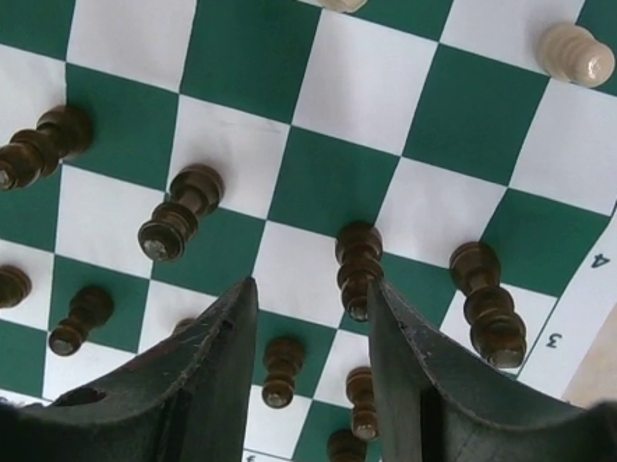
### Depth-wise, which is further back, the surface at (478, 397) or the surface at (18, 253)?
The surface at (18, 253).

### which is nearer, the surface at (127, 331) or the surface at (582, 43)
The surface at (582, 43).

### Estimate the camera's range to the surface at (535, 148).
About 17.5 cm.

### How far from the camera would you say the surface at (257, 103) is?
About 17.6 cm.

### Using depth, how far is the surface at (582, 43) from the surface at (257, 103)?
About 9.7 cm.

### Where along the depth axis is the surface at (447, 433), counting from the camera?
About 6.1 cm.

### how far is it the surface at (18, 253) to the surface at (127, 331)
About 5.0 cm.

